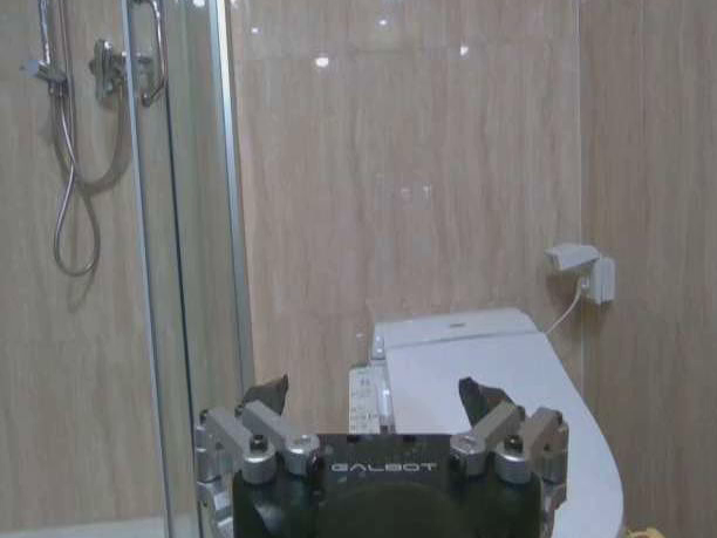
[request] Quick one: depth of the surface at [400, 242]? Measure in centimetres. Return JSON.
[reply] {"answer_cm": 111.4}
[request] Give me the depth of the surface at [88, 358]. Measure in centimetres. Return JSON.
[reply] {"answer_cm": 107.8}
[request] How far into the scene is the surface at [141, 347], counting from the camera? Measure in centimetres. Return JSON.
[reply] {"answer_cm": 108.0}
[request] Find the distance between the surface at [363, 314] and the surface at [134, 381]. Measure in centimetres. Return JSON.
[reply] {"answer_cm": 67.6}
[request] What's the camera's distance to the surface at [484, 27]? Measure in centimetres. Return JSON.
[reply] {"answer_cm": 110.6}
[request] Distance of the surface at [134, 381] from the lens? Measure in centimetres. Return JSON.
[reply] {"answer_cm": 108.3}
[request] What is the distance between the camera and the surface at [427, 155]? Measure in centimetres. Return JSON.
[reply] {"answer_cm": 110.4}
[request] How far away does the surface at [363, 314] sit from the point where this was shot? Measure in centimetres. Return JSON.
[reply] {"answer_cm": 111.6}
